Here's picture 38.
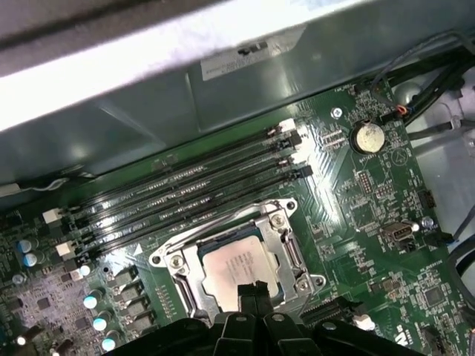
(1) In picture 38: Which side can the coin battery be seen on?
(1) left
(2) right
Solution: 2
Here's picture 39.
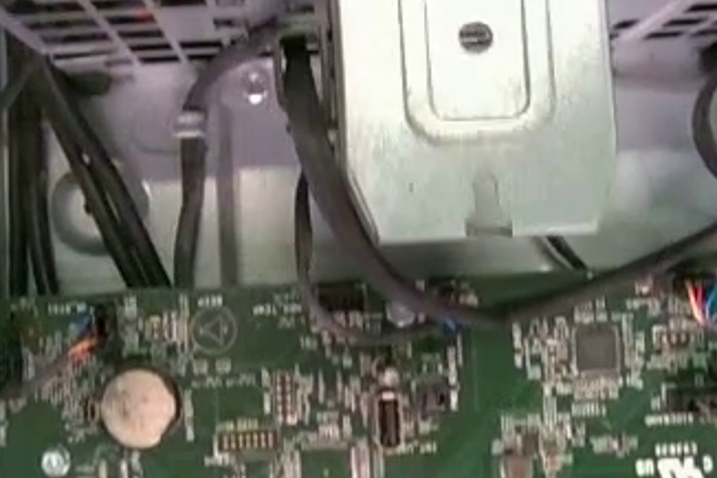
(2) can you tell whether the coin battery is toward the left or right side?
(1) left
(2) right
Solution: 1
